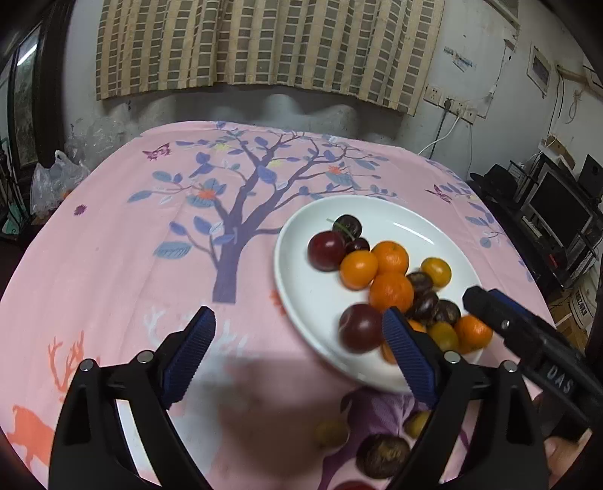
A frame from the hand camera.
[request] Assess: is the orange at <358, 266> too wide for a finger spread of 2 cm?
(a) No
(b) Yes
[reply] (b)
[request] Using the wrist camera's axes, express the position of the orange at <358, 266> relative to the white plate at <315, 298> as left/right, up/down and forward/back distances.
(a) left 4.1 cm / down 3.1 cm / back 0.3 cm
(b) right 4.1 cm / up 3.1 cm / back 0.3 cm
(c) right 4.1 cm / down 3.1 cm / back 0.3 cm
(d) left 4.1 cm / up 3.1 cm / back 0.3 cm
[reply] (b)
